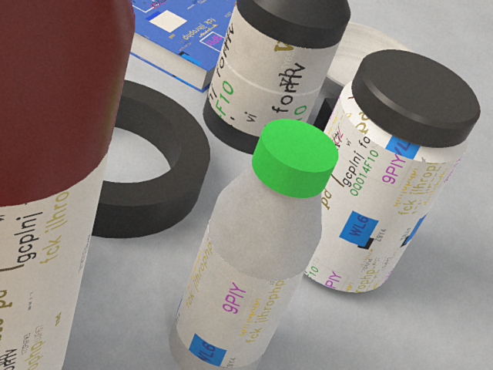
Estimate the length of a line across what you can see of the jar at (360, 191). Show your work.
Actual size ~ 12.7 cm
Edge pixels: (309, 276), (438, 63)
Size in the image = sqrt((438 - 309)**2 + (276 - 63)**2) = 249 px
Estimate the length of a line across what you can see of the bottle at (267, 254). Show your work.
Actual size ~ 4.3 cm
Edge pixels: (205, 232), (305, 268)
Size in the image = sqrt((305 - 205)**2 + (268 - 232)**2) = 106 px
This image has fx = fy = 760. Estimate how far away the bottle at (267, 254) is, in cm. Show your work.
Distance = focal length * actual size / size in the image = 760 * 4.3 / 106 = 30.8 cm
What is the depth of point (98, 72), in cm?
17.4
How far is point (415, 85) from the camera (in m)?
0.352
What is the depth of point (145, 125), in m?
0.451
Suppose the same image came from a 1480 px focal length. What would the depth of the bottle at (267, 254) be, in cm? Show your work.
Distance = focal length * actual size / size in the image = 1480 * 4.3 / 106 = 60.0 cm
